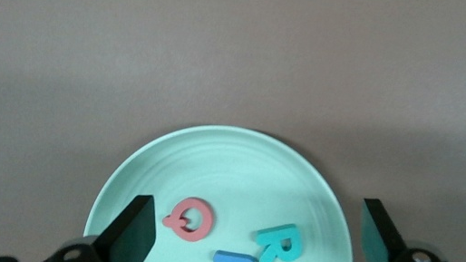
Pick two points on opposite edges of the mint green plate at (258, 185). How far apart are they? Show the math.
True span: about 18.5 cm
Edges: (91, 211), (341, 211)
Apparent span = 341 - 91 = 250 px
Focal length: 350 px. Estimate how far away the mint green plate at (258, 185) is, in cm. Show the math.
Depth = focal length * true span / apparent span = 350 * 18.5 / 250 = 25.9 cm
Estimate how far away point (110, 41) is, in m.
0.294
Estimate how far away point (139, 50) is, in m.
0.293
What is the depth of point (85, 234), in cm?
25.8
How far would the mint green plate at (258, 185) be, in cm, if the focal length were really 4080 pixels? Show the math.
Depth = focal length * true span / apparent span = 4080 * 18.5 / 250 = 301.9 cm
